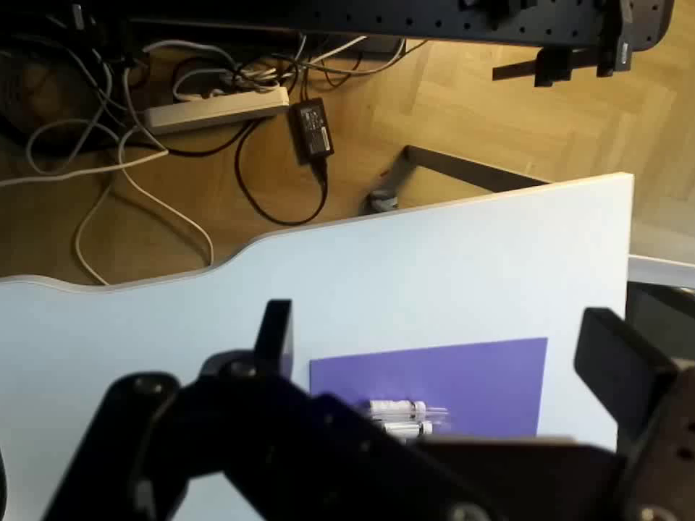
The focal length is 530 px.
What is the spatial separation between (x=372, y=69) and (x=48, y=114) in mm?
747

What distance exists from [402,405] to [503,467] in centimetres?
61.0

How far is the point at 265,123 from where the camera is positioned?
127.9cm

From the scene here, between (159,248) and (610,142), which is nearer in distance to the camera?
(159,248)

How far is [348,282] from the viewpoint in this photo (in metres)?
0.63

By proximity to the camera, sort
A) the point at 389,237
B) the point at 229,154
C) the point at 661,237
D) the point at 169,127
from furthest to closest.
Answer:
1. the point at 661,237
2. the point at 229,154
3. the point at 169,127
4. the point at 389,237

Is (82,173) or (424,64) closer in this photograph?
(82,173)

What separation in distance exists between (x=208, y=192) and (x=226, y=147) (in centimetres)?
11.8

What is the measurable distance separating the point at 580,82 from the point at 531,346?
40.53 inches

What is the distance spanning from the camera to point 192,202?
4.235ft

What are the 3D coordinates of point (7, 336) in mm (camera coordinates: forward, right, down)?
(563, -364, 82)

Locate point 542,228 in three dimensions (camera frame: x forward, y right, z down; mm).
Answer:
(668, 243, -40)

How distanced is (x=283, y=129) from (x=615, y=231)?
0.83m

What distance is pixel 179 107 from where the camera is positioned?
115.3 cm

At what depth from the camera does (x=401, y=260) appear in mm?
638

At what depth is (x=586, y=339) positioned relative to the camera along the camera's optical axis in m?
0.16

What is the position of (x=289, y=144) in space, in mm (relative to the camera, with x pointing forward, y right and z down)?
(1307, -142, -286)

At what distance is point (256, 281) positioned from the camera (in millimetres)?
607

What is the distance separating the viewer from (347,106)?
1.31 m

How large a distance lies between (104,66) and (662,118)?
148.8 cm

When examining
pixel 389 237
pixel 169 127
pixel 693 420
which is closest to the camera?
pixel 693 420

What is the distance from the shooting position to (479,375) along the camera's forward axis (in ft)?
2.33

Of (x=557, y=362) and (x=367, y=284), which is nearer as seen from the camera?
(x=367, y=284)
